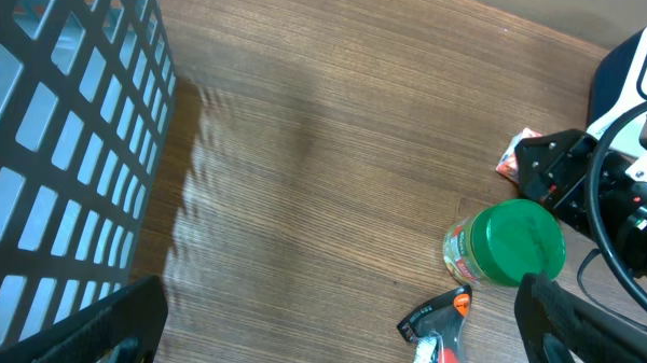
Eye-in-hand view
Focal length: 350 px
How would the gripper need to translate, in its own coordinates, for its tips to touch the blue-grey basket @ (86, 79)?
left by 4.9 in, up by 1.5 in and forward by 4.0 in

